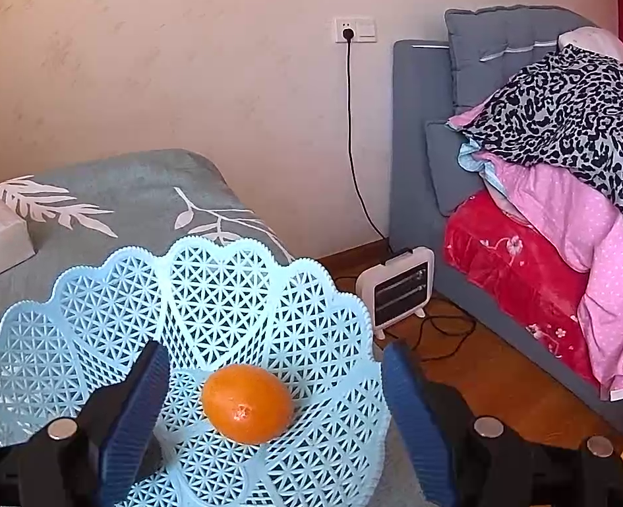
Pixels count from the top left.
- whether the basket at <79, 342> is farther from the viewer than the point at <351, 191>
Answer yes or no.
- no
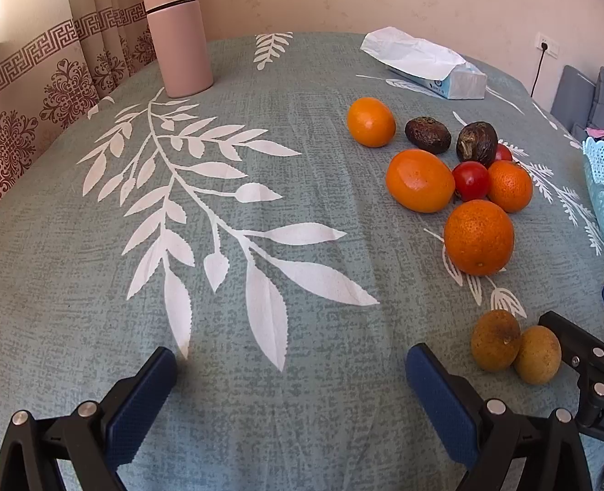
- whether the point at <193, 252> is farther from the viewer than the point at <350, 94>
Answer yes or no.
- no
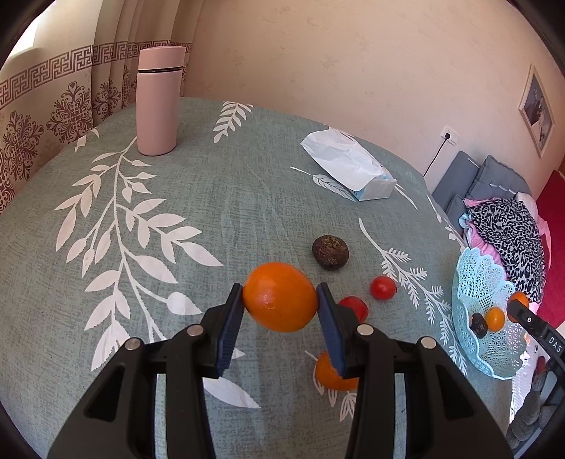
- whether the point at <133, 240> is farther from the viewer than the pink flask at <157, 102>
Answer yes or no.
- no
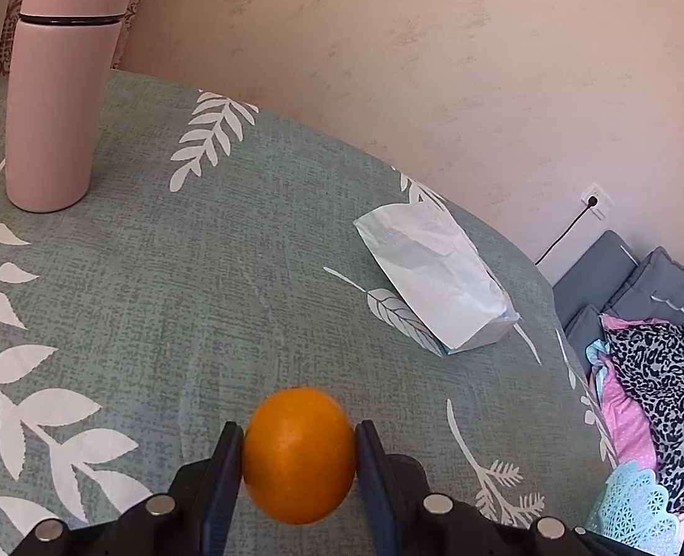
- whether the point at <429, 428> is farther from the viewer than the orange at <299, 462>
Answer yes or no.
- yes
